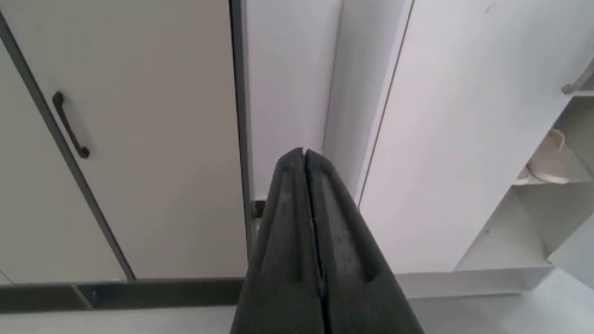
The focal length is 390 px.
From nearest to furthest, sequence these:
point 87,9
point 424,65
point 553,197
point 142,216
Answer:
point 87,9, point 424,65, point 142,216, point 553,197

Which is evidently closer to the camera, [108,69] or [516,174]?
[108,69]

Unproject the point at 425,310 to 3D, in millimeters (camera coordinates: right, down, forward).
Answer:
(303, 343, 952)

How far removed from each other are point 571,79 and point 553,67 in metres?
0.04

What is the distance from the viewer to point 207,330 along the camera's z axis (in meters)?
0.88

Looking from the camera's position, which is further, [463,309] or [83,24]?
[463,309]

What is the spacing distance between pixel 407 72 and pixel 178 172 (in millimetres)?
334

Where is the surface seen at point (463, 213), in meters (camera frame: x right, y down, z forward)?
(0.286, 0.081, 0.701)

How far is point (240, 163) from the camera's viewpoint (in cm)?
55.7

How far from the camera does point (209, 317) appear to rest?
0.90m

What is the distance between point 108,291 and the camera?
87.9cm

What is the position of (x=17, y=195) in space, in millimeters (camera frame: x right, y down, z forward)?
(-430, 43, 576)

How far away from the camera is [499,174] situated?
63.2cm

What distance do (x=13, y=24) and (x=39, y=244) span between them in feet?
1.43

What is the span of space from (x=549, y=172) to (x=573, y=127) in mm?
128

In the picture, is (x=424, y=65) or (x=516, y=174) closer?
(x=424, y=65)

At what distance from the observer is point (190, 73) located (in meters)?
0.45

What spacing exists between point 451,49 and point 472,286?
2.357 feet

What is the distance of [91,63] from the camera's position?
428 mm

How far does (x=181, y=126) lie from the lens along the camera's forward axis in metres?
0.50

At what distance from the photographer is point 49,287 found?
0.83 m

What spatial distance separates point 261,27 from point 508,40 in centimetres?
40.8

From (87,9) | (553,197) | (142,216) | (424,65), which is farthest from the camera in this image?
(553,197)
